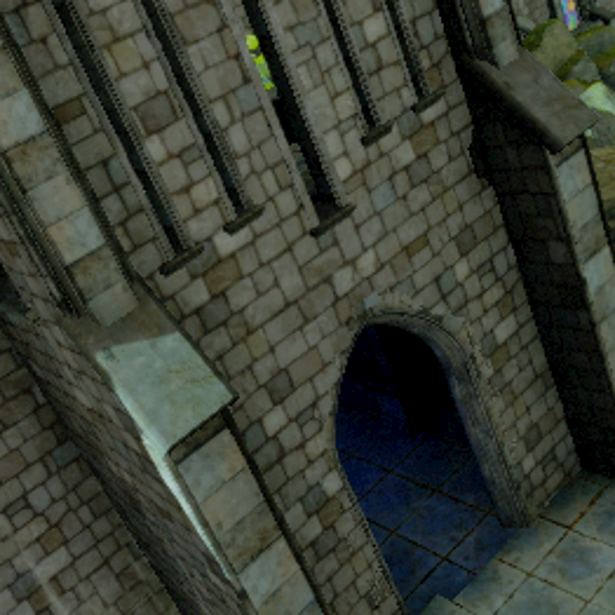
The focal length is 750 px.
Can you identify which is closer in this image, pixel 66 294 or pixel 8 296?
pixel 66 294

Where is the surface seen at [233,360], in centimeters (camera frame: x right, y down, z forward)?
(-94, 63, 905)

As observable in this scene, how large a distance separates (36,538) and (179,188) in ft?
19.6

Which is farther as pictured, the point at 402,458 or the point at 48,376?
the point at 402,458

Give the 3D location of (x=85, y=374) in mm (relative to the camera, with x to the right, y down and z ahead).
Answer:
(-2486, 738, 8099)

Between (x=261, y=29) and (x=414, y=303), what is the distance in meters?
4.29

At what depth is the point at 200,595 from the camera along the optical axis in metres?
10.00

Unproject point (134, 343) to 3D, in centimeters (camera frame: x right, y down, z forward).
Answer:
(-178, 37, 746)

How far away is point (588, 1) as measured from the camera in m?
37.7

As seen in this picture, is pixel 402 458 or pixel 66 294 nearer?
pixel 66 294

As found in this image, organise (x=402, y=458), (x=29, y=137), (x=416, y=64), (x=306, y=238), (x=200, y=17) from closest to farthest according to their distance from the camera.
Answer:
(x=29, y=137), (x=200, y=17), (x=306, y=238), (x=416, y=64), (x=402, y=458)

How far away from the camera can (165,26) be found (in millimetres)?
8060

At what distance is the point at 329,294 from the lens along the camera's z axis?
9855mm

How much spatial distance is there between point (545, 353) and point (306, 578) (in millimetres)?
6063

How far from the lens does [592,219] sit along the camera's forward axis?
11324 millimetres

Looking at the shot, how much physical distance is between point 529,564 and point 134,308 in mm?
8090

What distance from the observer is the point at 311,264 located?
9625 mm

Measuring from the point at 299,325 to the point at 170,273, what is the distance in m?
1.99

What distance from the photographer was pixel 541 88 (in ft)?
34.8

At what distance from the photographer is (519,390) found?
490 inches

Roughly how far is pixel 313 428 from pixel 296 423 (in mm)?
286

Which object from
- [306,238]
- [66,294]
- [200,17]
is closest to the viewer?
[66,294]

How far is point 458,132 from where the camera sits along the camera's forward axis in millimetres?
10971
